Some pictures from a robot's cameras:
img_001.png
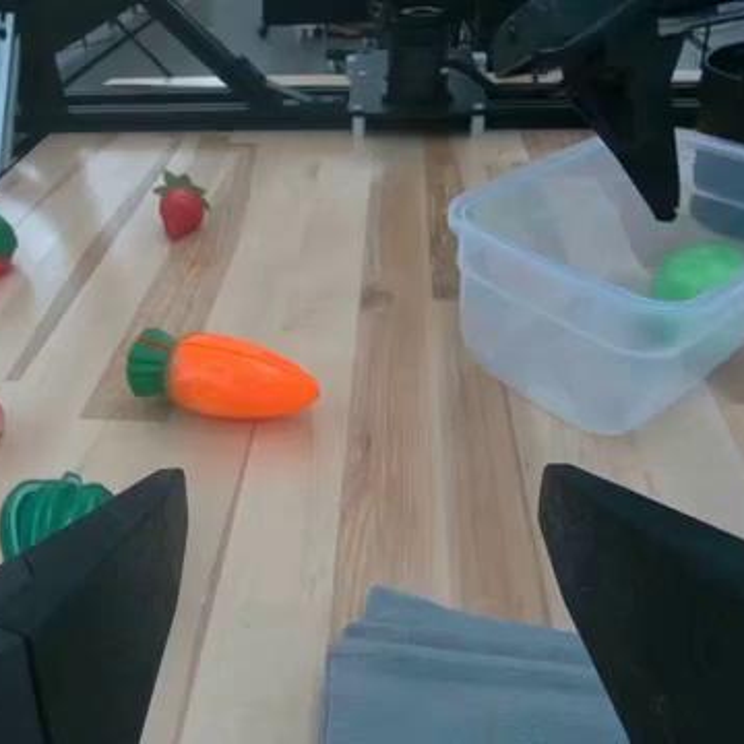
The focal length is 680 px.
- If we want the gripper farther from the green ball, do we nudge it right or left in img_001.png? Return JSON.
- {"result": "left"}
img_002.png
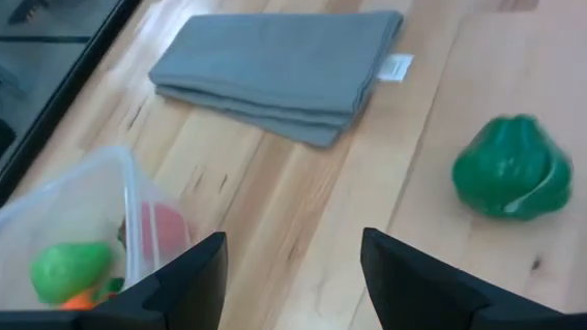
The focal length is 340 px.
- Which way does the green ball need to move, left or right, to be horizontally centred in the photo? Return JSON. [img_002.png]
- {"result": "right"}
